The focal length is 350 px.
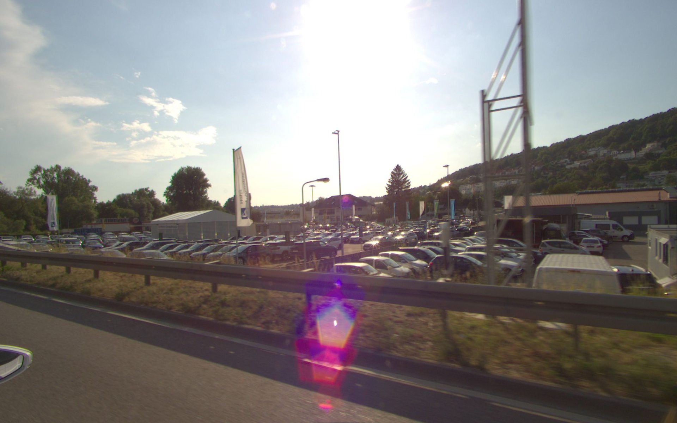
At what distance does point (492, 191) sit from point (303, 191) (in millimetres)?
13665

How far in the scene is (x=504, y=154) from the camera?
5.15m

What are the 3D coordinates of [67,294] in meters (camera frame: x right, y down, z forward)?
(-5.44, 1.47, 6.95)

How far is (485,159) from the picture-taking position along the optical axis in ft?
15.5

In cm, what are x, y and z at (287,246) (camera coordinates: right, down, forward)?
(-449, 241, 3026)

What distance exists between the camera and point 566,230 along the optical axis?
35.5m

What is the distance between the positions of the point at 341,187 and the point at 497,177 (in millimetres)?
23545

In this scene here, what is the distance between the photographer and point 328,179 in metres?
17.8

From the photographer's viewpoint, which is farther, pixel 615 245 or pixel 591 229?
pixel 591 229

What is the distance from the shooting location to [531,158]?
494cm

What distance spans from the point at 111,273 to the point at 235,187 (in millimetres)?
10814

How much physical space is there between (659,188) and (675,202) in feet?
48.3

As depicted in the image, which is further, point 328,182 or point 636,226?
point 636,226

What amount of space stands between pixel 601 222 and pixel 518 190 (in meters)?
48.1

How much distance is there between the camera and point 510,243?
27.5 metres

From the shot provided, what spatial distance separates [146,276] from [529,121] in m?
7.12

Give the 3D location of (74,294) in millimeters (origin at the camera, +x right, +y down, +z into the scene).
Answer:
(-5217, 1448, 6822)

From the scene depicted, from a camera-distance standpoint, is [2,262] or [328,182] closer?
[2,262]

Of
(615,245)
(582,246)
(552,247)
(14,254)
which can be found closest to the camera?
(14,254)

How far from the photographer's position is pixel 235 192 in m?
19.2

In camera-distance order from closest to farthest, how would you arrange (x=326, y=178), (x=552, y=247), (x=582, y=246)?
1. (x=326, y=178)
2. (x=552, y=247)
3. (x=582, y=246)

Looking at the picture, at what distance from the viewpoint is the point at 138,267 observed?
22.2 ft

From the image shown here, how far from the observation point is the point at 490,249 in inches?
189
